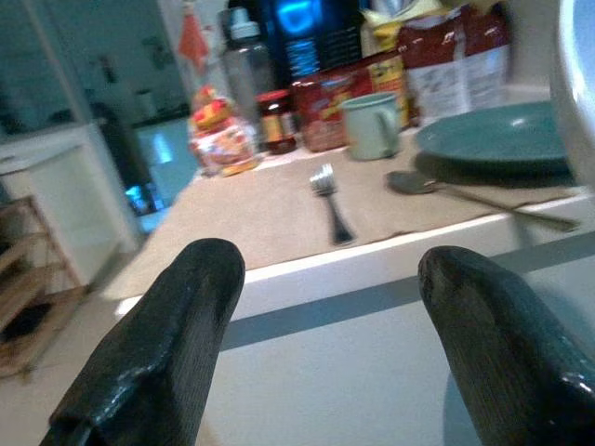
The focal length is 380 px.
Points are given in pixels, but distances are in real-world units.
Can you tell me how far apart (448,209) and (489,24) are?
408 millimetres

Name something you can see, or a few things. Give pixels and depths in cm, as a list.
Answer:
- fork [328, 197]: 43.9 cm
- spoon [408, 182]: 40.5 cm
- counter [279, 219]: 41.1 cm
- pale green mug [376, 126]: 50.1 cm

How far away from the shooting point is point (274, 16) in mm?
726

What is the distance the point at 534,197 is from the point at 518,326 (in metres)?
0.314

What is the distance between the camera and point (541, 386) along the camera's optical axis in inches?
2.24

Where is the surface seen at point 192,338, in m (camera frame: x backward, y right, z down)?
(-0.069, -0.019, 0.021)

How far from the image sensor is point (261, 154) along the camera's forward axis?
718mm

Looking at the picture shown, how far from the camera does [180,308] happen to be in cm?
6.7

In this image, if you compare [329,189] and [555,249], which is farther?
[329,189]

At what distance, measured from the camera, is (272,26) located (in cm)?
73.1

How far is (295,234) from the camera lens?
1.206ft

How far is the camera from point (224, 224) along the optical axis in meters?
0.438

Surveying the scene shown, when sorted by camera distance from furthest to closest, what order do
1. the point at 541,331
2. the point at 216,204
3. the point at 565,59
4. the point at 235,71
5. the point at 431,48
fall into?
the point at 235,71, the point at 431,48, the point at 216,204, the point at 565,59, the point at 541,331

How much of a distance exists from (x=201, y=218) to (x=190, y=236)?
5.0 centimetres

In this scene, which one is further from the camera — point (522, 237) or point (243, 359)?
point (243, 359)

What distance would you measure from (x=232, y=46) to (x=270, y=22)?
4.48 inches

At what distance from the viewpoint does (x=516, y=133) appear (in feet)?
1.513

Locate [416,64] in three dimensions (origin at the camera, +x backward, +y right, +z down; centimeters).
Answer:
(-59.2, 18.3, -24.9)
